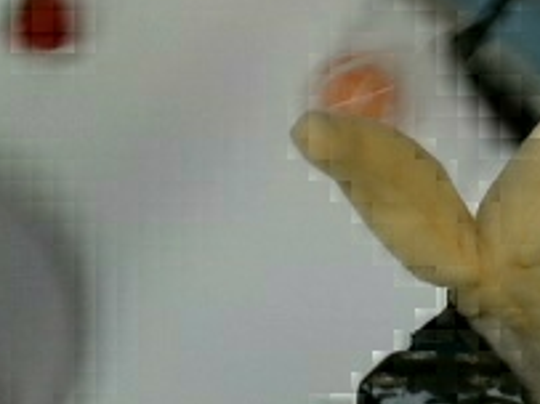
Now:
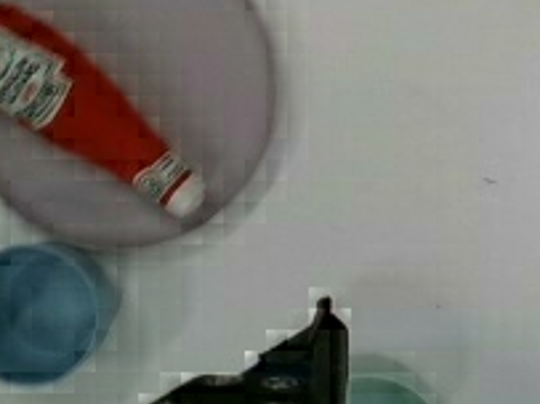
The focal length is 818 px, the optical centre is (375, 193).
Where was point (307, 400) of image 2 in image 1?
on the gripper
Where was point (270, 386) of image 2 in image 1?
on the gripper
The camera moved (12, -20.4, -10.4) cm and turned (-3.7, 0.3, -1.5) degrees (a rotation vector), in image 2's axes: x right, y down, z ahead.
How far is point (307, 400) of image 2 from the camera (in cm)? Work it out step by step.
In image 1: it moves with the camera, so can't triangulate
Depth by eye ~ 11.9 cm
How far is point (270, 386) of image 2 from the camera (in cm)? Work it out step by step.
In image 1: it moves with the camera, so can't triangulate
Depth by eye ~ 12.5 cm
